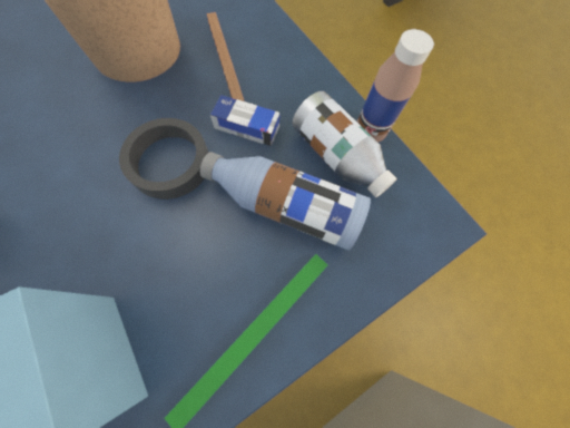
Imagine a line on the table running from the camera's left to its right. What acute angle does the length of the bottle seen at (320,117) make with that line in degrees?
51
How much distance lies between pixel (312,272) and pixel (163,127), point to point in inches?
9.7
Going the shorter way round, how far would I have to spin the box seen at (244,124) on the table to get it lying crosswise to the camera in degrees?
19
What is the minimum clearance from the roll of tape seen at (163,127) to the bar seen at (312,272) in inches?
6.2
